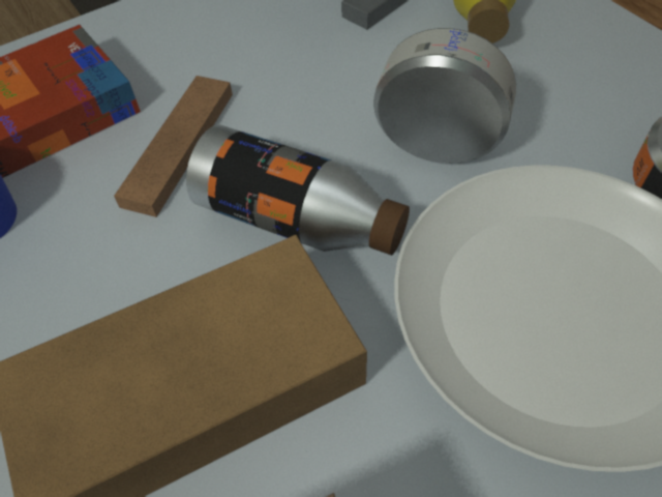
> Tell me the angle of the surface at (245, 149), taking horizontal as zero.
0 deg
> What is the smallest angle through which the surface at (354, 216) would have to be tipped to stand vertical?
43 deg
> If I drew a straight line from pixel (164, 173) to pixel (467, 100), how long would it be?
20 cm
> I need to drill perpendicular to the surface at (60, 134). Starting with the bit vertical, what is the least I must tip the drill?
90 deg
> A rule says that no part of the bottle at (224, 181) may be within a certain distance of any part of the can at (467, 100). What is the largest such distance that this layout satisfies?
5 cm
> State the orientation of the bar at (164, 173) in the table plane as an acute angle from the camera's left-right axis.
72 deg
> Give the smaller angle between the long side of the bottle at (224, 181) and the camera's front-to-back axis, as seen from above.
62 deg
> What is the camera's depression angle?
54 deg
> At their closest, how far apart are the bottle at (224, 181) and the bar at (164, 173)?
3 cm
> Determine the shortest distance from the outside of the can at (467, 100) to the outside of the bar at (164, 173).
12 cm
